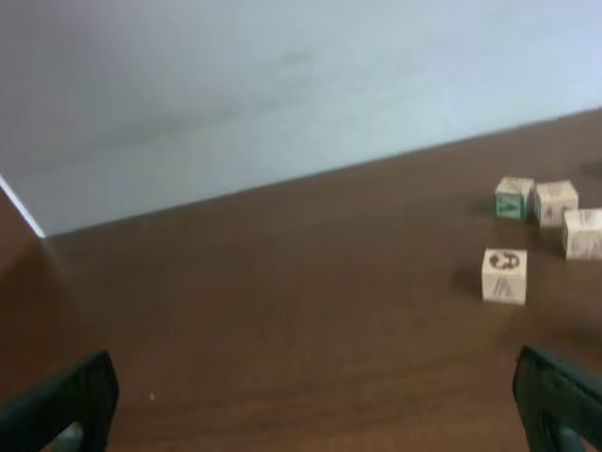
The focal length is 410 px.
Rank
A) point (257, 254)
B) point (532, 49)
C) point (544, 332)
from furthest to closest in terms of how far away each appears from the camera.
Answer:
1. point (532, 49)
2. point (257, 254)
3. point (544, 332)

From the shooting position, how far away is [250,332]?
37.0 cm

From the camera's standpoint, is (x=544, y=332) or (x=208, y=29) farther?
(x=208, y=29)

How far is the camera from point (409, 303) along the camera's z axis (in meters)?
0.343

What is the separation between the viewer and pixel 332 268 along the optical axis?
416 millimetres

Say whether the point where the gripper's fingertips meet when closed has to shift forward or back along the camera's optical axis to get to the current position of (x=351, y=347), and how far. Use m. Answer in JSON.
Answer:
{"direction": "forward", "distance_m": 0.226}

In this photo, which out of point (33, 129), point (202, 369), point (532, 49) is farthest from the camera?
point (33, 129)

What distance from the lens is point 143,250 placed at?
0.576 metres

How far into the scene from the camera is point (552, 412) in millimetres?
77

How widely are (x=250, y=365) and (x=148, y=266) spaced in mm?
257

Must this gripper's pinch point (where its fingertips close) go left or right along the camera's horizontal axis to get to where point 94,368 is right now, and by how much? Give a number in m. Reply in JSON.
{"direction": "left", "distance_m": 0.046}

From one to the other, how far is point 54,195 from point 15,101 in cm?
15.5

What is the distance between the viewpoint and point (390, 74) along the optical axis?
55.5 centimetres

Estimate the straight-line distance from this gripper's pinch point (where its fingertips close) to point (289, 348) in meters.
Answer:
0.254

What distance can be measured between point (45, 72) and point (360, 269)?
20.67 inches

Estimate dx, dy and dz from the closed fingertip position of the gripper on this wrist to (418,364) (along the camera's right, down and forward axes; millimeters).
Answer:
(81, 66, 194)

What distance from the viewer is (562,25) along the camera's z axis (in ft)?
1.667

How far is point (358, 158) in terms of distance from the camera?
622 mm

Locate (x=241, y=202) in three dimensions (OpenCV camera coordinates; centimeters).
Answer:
(-9.0, -3.5, 62.1)

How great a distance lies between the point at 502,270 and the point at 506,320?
38 mm

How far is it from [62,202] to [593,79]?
83.5 centimetres

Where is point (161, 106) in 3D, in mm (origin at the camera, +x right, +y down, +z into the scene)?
(-203, -174, 599)

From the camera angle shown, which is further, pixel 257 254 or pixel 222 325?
pixel 257 254

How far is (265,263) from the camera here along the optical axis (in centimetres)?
46.2

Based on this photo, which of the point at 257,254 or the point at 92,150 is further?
the point at 92,150

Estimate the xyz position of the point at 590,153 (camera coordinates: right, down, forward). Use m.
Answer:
(0.340, -0.085, 0.461)

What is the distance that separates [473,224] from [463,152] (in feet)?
0.601
